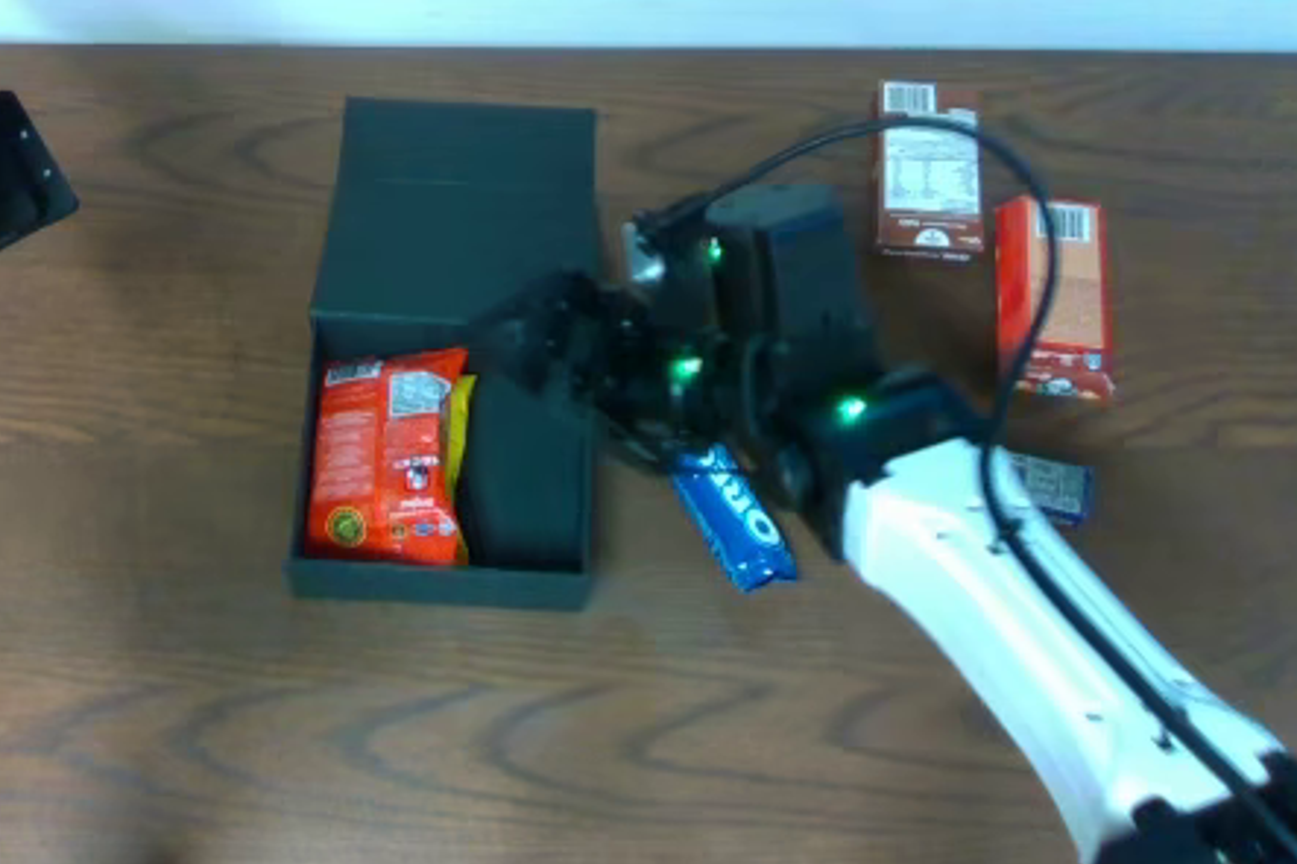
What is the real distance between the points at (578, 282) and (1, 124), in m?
0.300
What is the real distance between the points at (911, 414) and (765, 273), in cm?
9.1
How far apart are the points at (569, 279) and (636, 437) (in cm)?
9.2
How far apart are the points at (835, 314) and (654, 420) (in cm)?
12.0
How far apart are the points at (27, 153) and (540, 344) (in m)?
0.273
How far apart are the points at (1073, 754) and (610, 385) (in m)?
0.299
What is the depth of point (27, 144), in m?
0.668
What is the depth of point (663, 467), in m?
0.740
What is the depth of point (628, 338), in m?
0.685
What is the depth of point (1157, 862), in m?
0.410
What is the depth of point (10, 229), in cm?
65.2
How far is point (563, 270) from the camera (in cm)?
67.9
